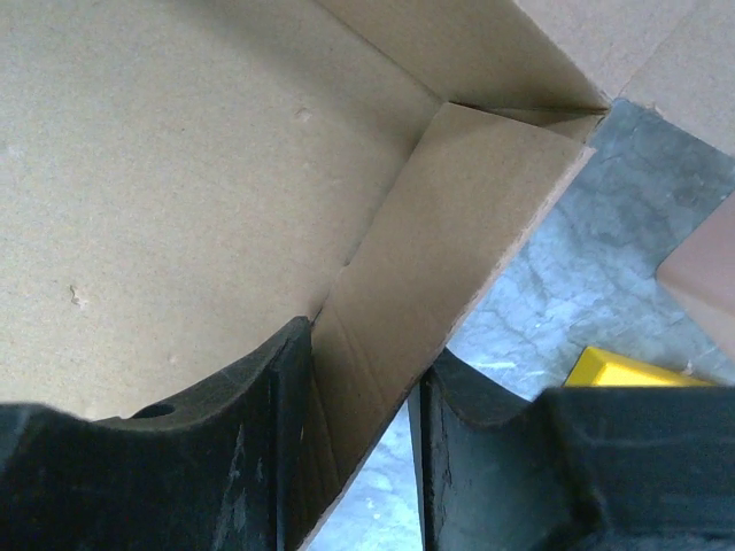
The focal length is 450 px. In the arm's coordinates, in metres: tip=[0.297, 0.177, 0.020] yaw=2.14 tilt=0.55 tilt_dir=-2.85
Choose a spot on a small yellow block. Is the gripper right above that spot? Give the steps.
Small yellow block: pixel (601, 367)
Going straight down, the gripper lands at: (366, 323)
Offset right in the image: about 0.093 m
Offset up in the image: about -0.027 m
Image right, in the arm's axes = (cos(yaw), sin(yaw)) = (cos(2.14), sin(2.14)) = (-0.539, 0.842)
Image up, in the arm's axes = (-sin(yaw), cos(yaw)) = (-0.842, -0.539)
Move = offset right * image right + offset up * image up = 0.093 * (-0.539, 0.842) + (-0.027) * (-0.842, -0.539) = (-0.027, 0.093) m
Target = tip + move = (0.297, 0.177) + (-0.027, 0.093) = (0.270, 0.270) m
Distance to move = sqrt((-0.027)^2 + 0.093^2) = 0.097 m
Lined up (within 0.02 m)? 0.097 >= 0.02, so no
